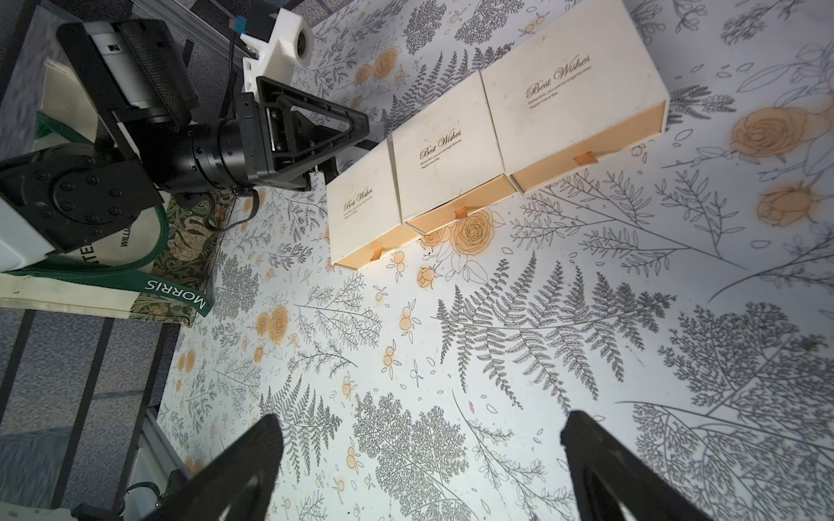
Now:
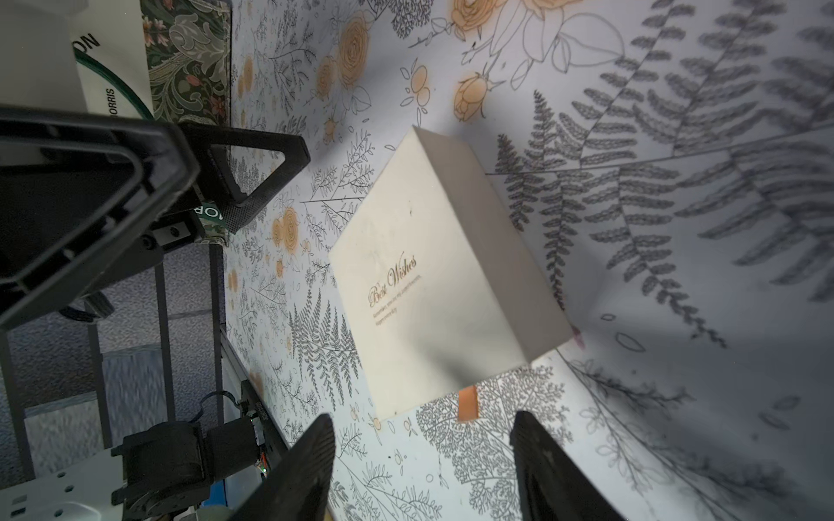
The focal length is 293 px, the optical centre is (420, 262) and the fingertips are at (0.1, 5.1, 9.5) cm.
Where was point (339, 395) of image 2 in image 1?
[305, 466]
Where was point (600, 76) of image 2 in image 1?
[480, 288]
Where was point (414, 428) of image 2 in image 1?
[372, 482]
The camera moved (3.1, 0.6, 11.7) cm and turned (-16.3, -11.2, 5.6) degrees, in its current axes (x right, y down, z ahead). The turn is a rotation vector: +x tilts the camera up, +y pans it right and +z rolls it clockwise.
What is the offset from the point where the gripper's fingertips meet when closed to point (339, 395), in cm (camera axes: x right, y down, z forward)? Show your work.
Match in image 1: (305, 466)
Lens distortion: small
Without the rotation = (305, 466) rotated by (16.3, 11.2, -5.6) degrees = (391, 360)
Disparity in x = 391 - 339 = 52 px
Pixels from centre = 391 - 420 = -29 px
Depth = (focal length × move right - pixels from centre × move ahead) / disparity = (293 × 3.1 - (-29) × 11.7) / 52 = (908.3 - (-339.3)) / 52 = 1247.6 / 52 = 24.0 cm
Right of the camera ≈ -6.7 cm
Down from the camera ≈ 10.1 cm
From the fingertips = (right, down, depth) - fingertips = (-6.7, 10.1, 24.0) - (0.1, 5.1, 9.5) = (-6.8, 5.0, 14.5) cm
If I closed now, would that point be between the fingertips? no
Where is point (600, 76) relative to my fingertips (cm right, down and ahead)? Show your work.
Match in image 1: (480, 288)
Lens distortion: small, but non-square pixels can throw off triangulation
Depth by eye ≈ 9.7 cm
Right of the camera ≈ 5.9 cm
Down from the camera ≈ -5.7 cm
From the fingertips = (right, down, depth) - fingertips = (5.9, -5.7, 9.7) - (0.1, 5.1, 9.5) = (5.8, -10.8, 0.2) cm
If I closed now, would that point be between the fingertips? no
